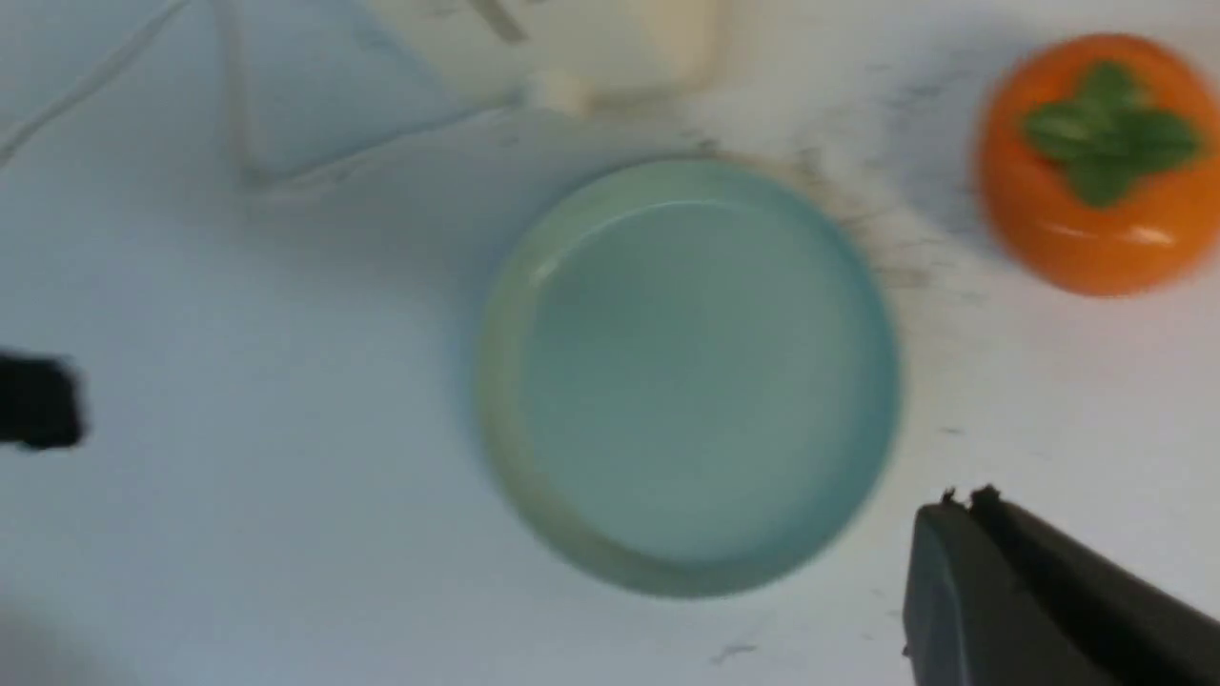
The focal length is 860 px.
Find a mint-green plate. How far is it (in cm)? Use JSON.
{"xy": [688, 358], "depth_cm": 37.8}
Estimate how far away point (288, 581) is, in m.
0.42
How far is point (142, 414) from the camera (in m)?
0.49
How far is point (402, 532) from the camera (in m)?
0.41
